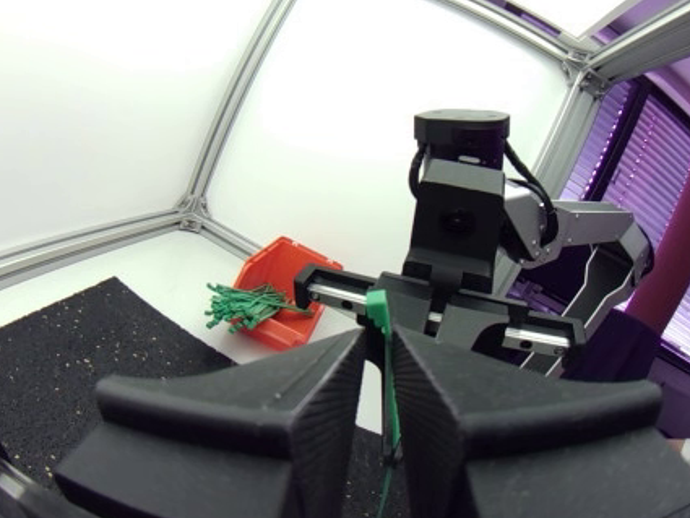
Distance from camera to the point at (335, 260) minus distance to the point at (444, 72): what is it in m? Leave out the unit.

0.145

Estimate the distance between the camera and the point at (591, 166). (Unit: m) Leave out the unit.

2.064

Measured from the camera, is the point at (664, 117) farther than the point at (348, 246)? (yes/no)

yes

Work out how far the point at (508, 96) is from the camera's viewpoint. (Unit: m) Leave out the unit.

0.694

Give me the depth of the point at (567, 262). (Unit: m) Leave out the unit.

1.765

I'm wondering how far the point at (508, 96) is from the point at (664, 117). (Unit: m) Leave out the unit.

2.418

